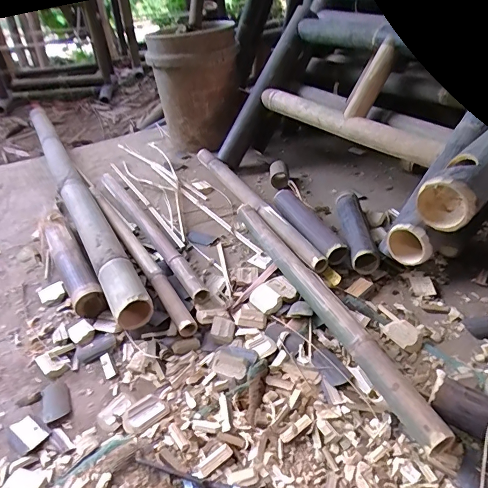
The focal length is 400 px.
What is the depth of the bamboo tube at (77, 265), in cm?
89.0
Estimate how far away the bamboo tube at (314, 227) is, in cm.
93.4
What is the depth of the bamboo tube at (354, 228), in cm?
89.8
